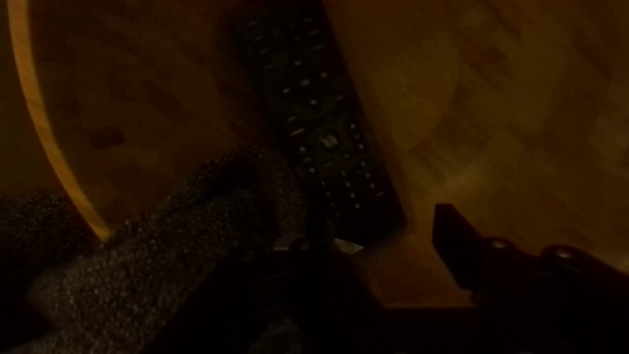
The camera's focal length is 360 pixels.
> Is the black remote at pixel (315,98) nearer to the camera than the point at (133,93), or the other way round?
the point at (133,93)
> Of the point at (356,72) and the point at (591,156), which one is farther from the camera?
the point at (356,72)
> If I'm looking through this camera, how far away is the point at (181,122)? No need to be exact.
roughly 209 mm
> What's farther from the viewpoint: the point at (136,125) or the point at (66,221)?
the point at (66,221)
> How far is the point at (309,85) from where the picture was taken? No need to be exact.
roughly 211 mm
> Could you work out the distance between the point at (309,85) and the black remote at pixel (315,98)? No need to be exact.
roughly 8 mm
